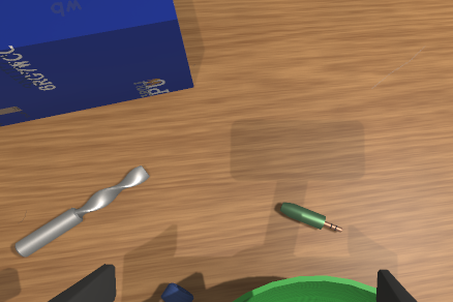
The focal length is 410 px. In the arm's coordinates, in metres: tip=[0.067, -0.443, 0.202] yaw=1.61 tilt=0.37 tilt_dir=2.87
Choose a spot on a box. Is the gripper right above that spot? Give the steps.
Box: pixel (59, 49)
Spot straight below the gripper: (241, 269)
Offset right in the image ≈ -0.097 m
Offset up in the image ≈ 0.111 m
Image right, in the arm's axes = (cos(yaw), sin(yaw)) = (cos(1.61), sin(1.61)) = (-0.039, 0.999)
Image up, in the arm's axes = (-sin(yaw), cos(yaw)) = (-0.999, -0.039)
Move = offset right · image right + offset up · image up = -0.097 · (-0.039, 0.999) + 0.111 · (-0.999, -0.039) = (-0.107, -0.101) m
New position = tip + move = (0.067, -0.443) + (-0.107, -0.101) = (-0.040, -0.544) m
Distance to move = √((-0.107)² + (-0.101)²) = 0.147 m
Lined up (within 0.02 m)? 0.147 ≥ 0.02, so no
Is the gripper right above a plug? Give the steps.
Plug: pixel (307, 216)
Spot straight below the gripper: (241, 269)
Offset right in the image ≈ 0.043 m
Offset up in the image ≈ 0.035 m
Image right, in the arm's axes = (cos(yaw), sin(yaw)) = (cos(1.61), sin(1.61)) = (-0.039, 0.999)
Image up, in the arm's axes = (-sin(yaw), cos(yaw)) = (-0.999, -0.039)
Move = offset right · image right + offset up · image up = 0.043 · (-0.039, 0.999) + 0.035 · (-0.999, -0.039) = (-0.037, 0.042) m
New position = tip + move = (0.067, -0.443) + (-0.037, 0.042) = (0.030, -0.401) m
Distance to move = √((-0.037)² + 0.042²) = 0.056 m
Lined up (within 0.02 m)? 0.056 ≥ 0.02, so no
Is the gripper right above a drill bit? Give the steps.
Drill bit: pixel (78, 214)
Spot straight below the gripper: (241, 269)
Offset right in the image ≈ -0.106 m
Offset up in the image ≈ 0.033 m
Image right, in the arm's axes = (cos(yaw), sin(yaw)) = (cos(1.61), sin(1.61)) = (-0.039, 0.999)
Image up, in the arm's axes = (-sin(yaw), cos(yaw)) = (-0.999, -0.039)
Move = offset right · image right + offset up · image up = -0.106 · (-0.039, 0.999) + 0.033 · (-0.999, -0.039) = (-0.029, -0.107) m
New position = tip + move = (0.067, -0.443) + (-0.029, -0.107) = (0.038, -0.550) m
Distance to move = √((-0.029)² + (-0.107)²) = 0.111 m
Lined up (within 0.02 m)? 0.111 ≥ 0.02, so no
